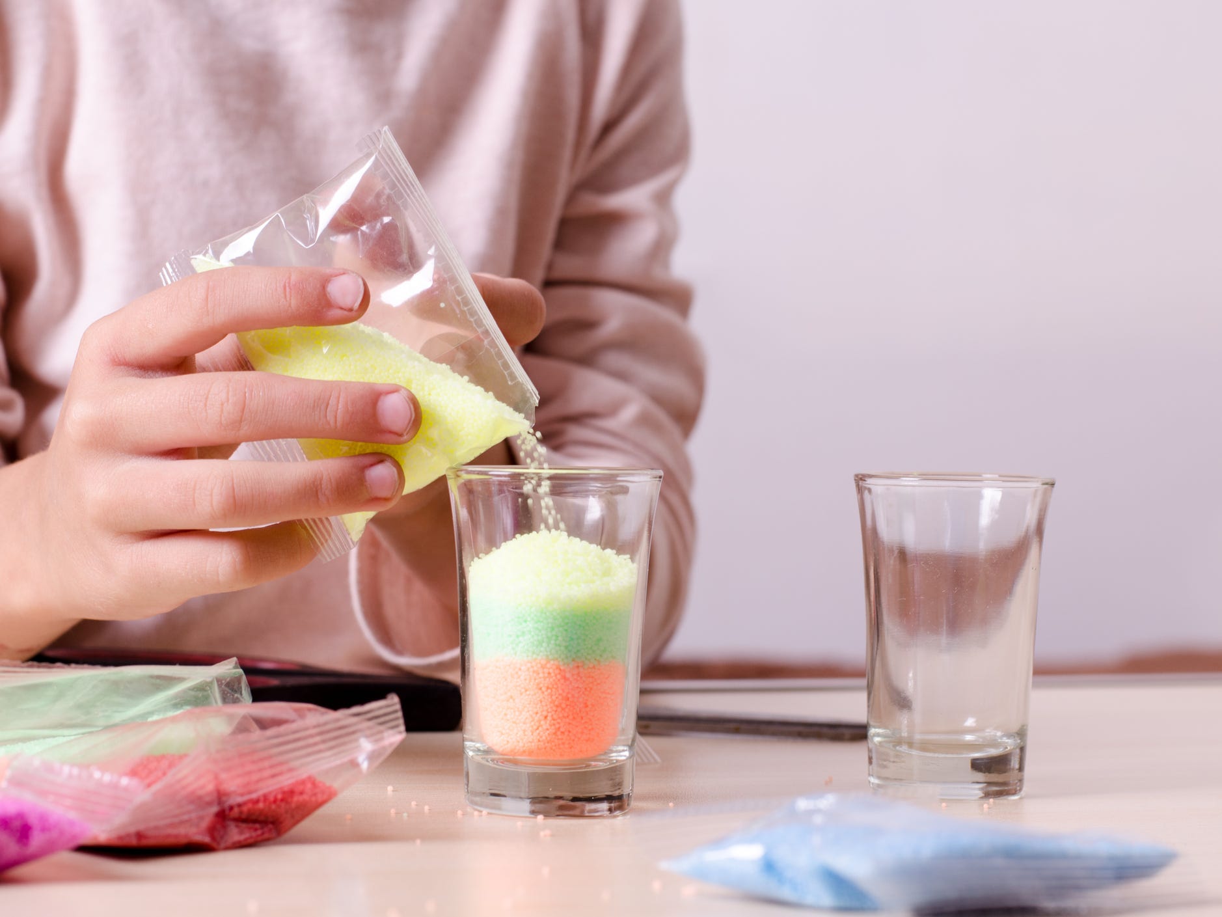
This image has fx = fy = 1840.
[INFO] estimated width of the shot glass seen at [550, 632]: 4cm
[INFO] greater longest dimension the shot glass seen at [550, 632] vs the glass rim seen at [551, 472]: the shot glass
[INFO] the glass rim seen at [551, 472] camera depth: 39cm
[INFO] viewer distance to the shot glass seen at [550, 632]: 39cm
